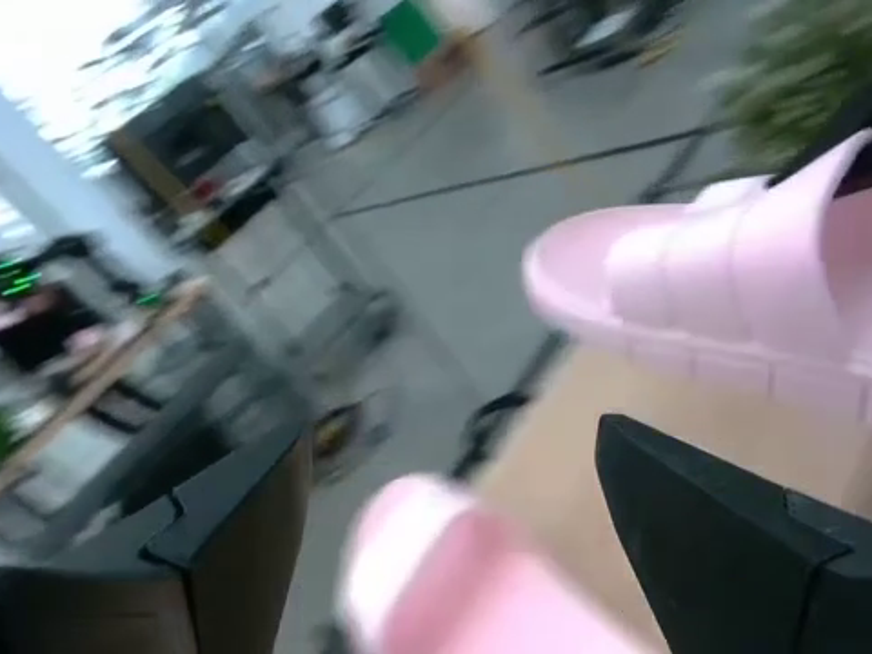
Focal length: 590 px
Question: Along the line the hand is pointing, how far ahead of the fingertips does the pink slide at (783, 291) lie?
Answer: 0.09 m.

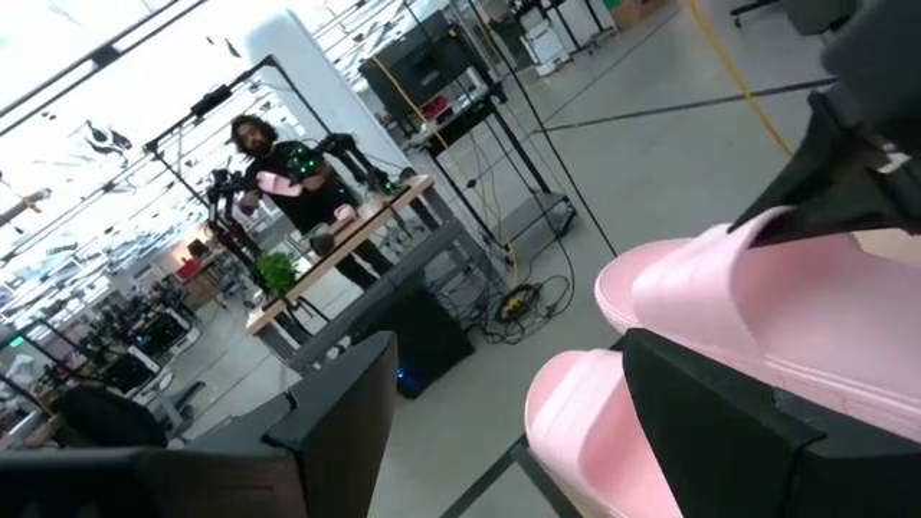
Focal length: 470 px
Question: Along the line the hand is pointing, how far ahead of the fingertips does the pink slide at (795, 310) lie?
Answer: 0.14 m.

